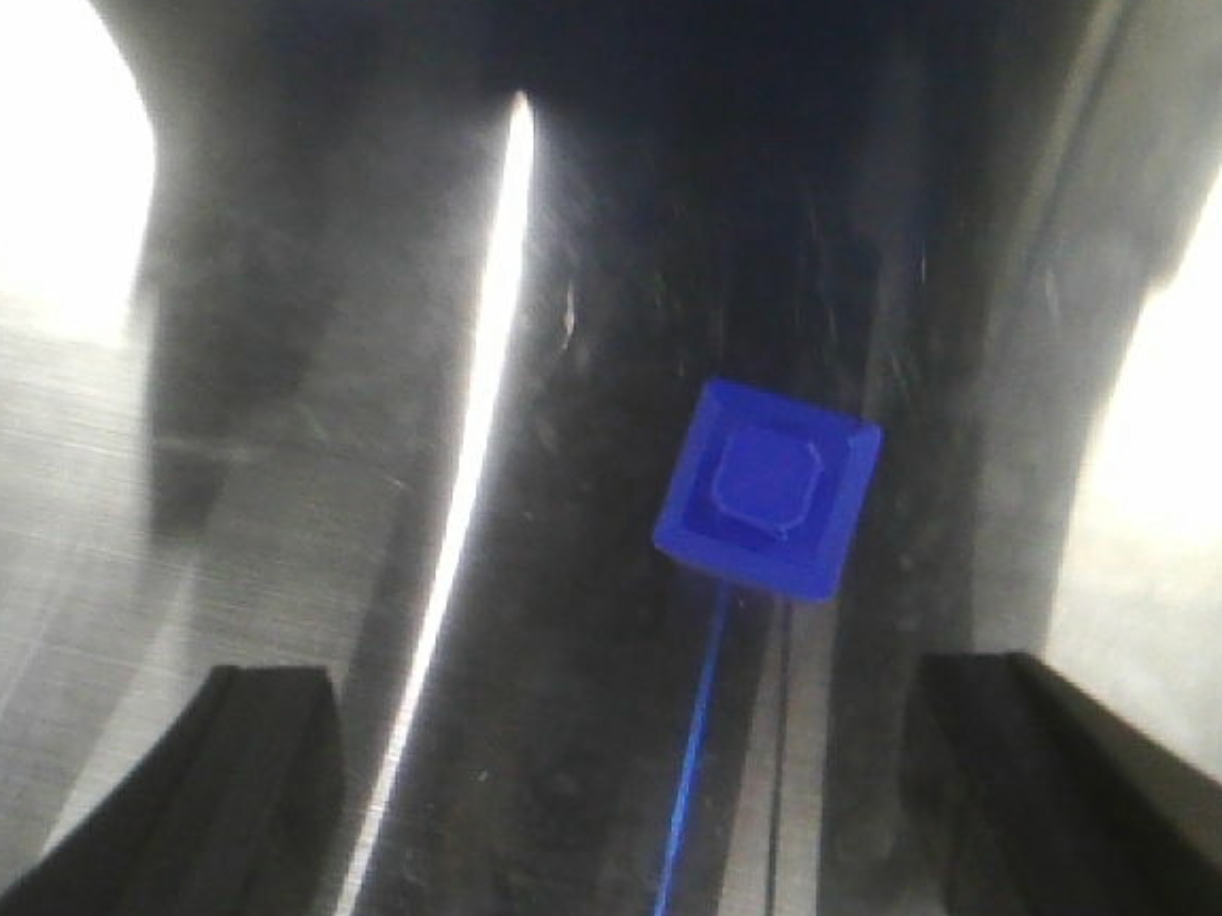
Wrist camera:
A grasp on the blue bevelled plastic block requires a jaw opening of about 4.5 cm.
